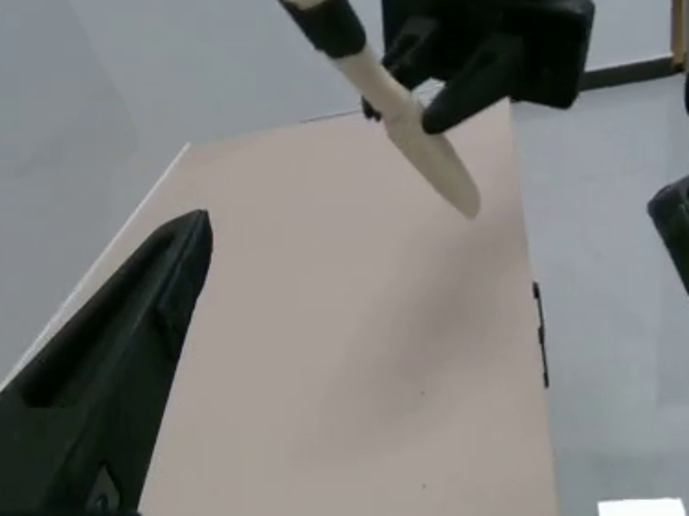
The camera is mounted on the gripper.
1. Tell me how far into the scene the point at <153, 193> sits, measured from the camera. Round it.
Its depth is about 108 centimetres.
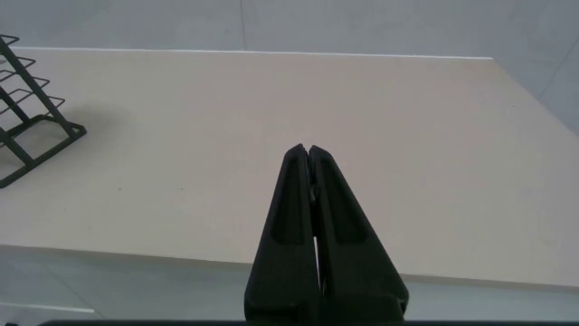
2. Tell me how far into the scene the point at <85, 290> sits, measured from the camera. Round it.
Its depth is about 40 centimetres.
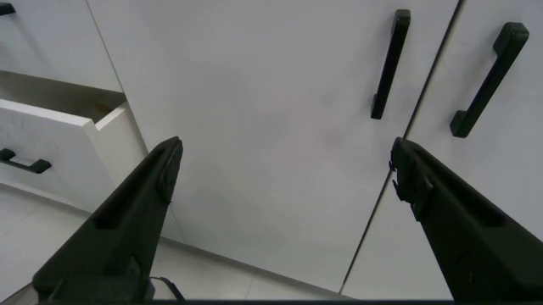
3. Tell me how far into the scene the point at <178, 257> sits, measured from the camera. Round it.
Its depth is about 74 centimetres.
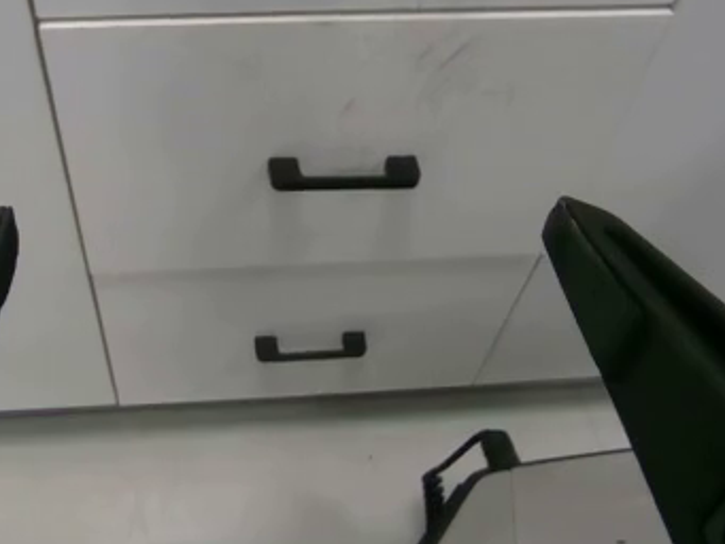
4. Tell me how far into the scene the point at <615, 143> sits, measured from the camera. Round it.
Its depth is about 52 centimetres.
